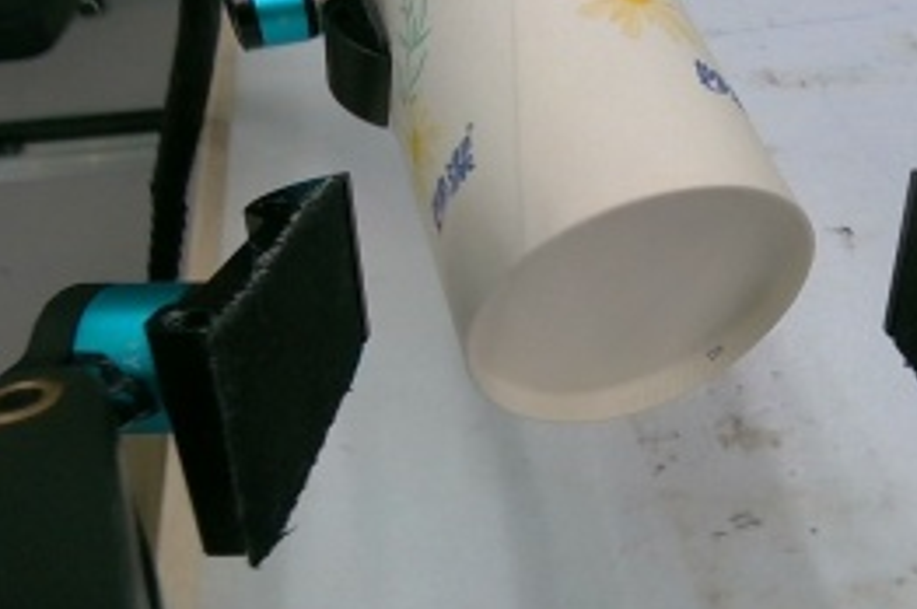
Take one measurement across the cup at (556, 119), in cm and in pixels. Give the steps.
Real span ≈ 4.8 cm
Edges: (417, 197), (702, 39)
Span in pixels = sqrt((702 - 417)^2 + (197 - 39)^2) = 326 px
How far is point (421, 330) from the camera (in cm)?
28.5
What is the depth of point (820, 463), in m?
0.248
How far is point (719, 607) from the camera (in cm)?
21.6
